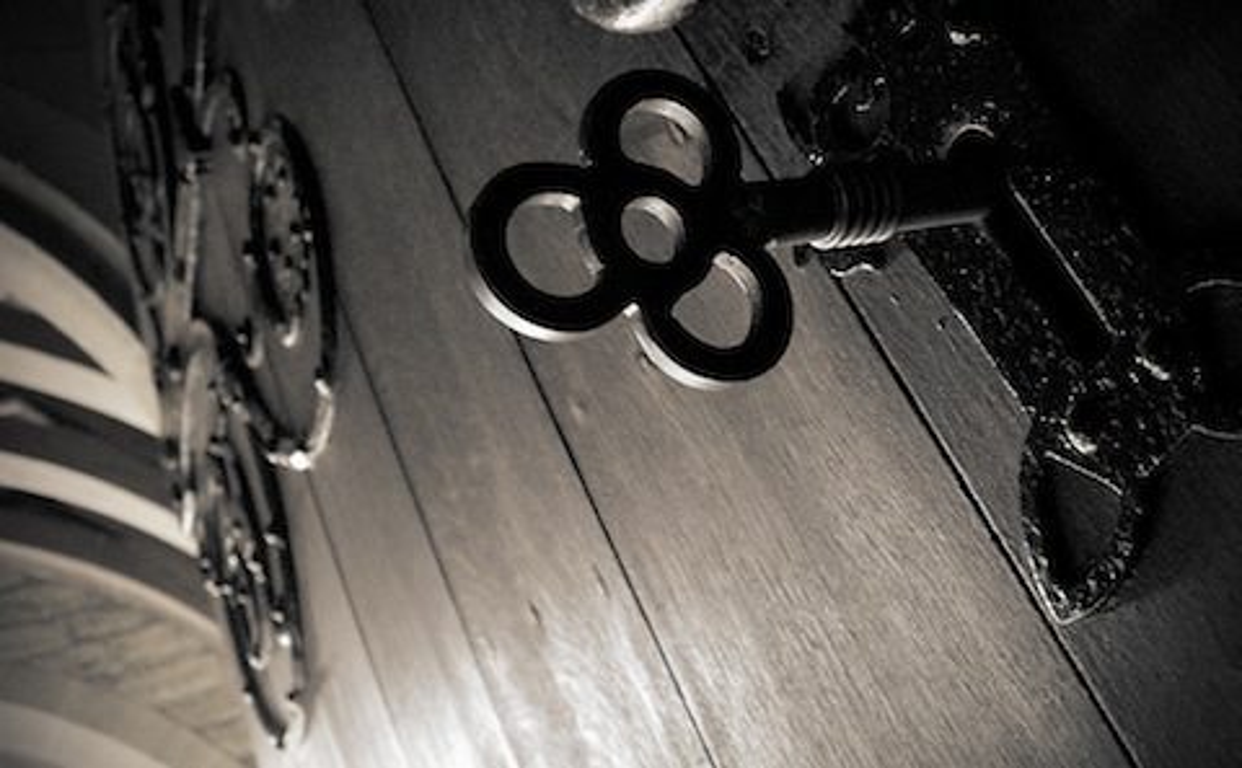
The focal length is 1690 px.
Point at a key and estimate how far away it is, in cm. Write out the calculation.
Pixel: (705, 226)
Opposite edges: (477, 257), (1000, 190)
Size in the image = √((1000 - 477)² + (257 - 190)²) = 527 px
Physical size ≈ 9.0 cm
Distance from the camera = focal length · physical size / size in the image = 1690 · 9.0 / 527 = 28.9 cm
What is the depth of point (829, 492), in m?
0.37
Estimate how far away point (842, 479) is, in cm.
36.5
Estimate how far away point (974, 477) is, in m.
0.34
